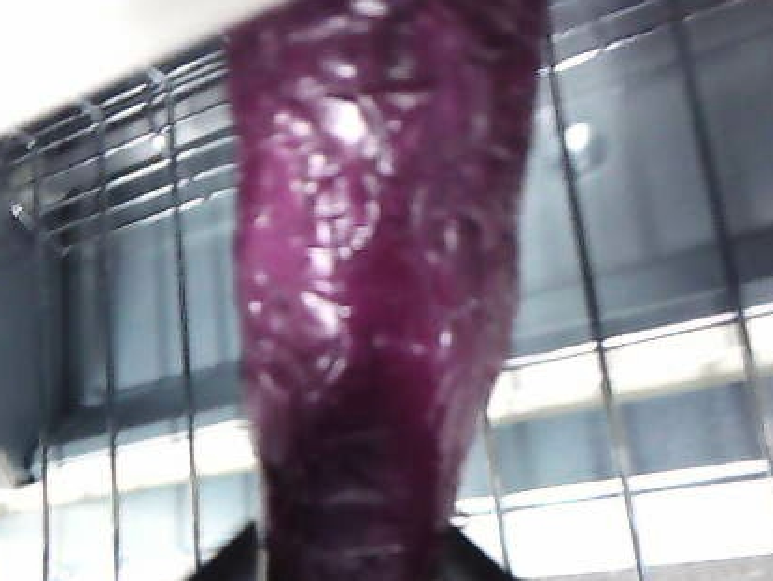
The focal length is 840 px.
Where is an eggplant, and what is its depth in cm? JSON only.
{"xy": [381, 90], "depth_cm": 7.8}
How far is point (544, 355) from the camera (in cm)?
23.2
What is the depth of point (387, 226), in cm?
8.3
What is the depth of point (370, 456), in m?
0.095
